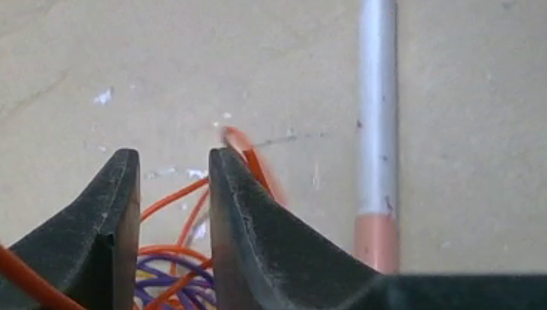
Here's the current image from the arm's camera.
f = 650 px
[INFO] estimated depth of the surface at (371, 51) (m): 0.236
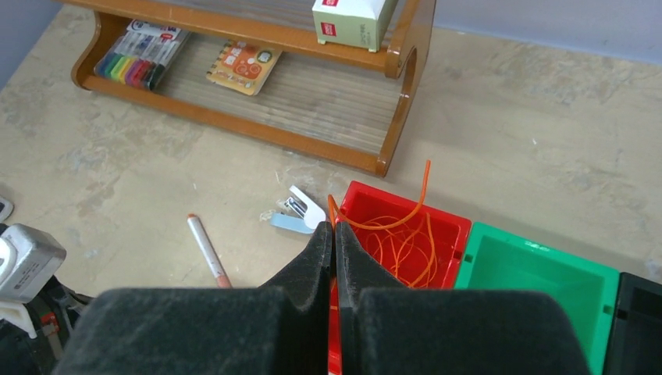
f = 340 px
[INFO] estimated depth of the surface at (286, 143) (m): 0.426
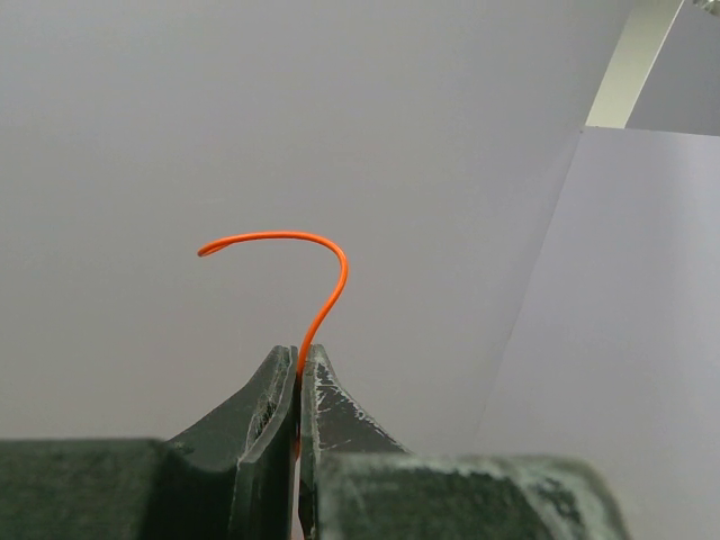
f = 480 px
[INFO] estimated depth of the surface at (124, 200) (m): 0.513
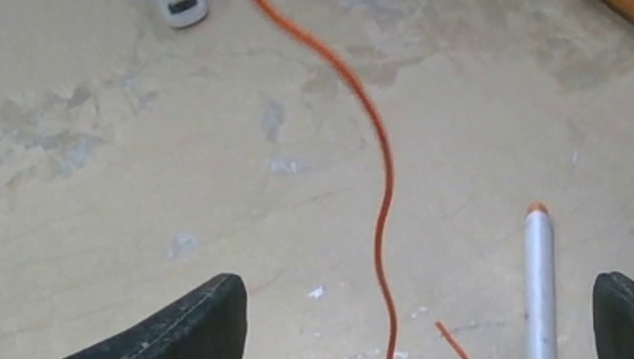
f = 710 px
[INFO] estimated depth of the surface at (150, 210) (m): 0.412
